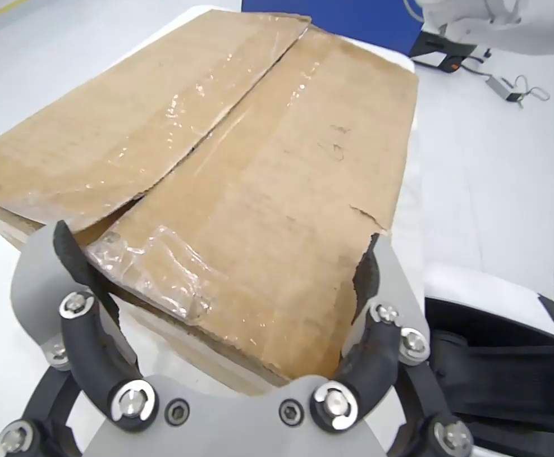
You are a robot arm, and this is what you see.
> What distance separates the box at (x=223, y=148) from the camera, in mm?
About 158 mm.
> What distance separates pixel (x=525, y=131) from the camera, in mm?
About 2029 mm.
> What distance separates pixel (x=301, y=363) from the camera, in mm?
About 103 mm.
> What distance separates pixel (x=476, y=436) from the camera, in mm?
About 623 mm.
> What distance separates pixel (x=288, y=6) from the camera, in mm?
About 928 mm.
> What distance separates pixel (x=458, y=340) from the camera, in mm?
About 764 mm.
